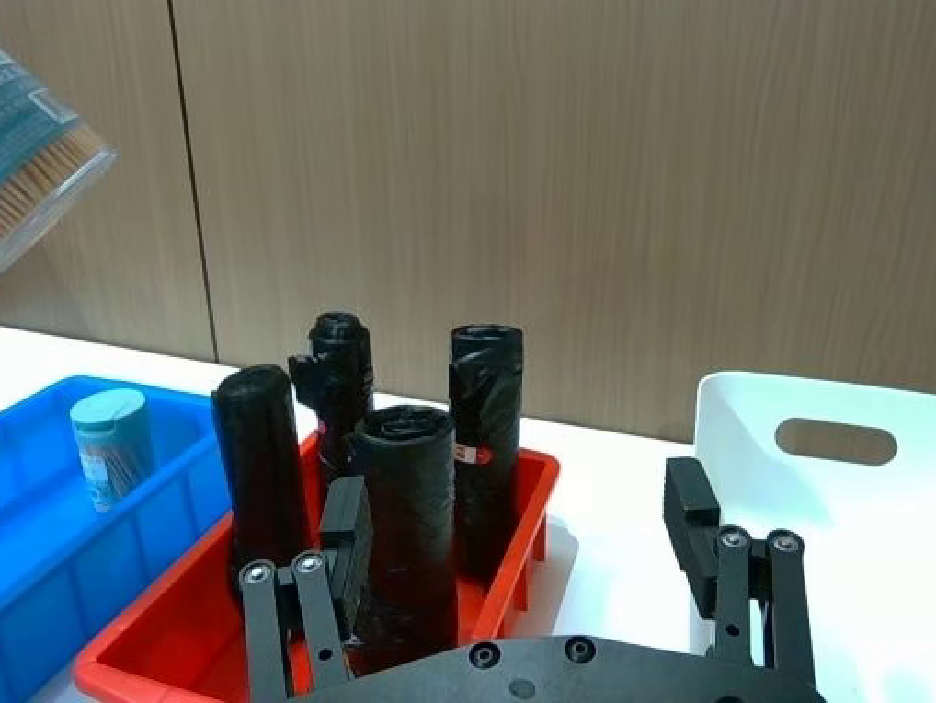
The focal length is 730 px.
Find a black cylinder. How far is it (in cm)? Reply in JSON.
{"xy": [486, 352], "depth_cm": 42.6}
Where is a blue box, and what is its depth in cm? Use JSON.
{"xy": [2, 615], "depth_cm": 35.0}
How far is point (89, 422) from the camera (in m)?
0.484
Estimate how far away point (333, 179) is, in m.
0.650
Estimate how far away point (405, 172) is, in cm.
62.7
